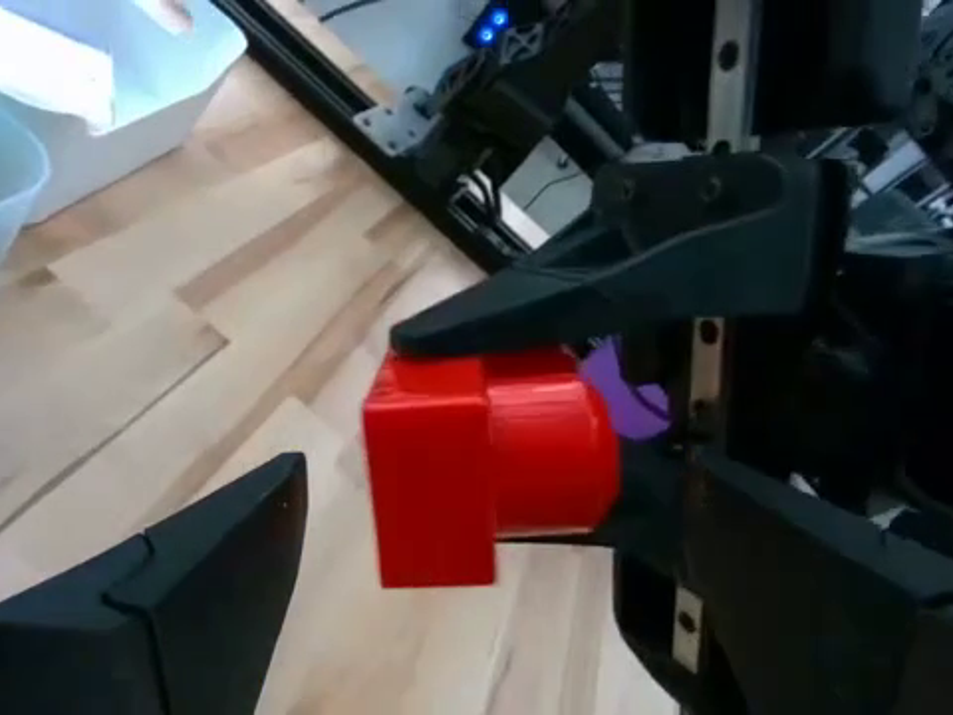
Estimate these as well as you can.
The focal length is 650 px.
Fingertips to the red block near (477, 467), what's the distance?
0.013 m
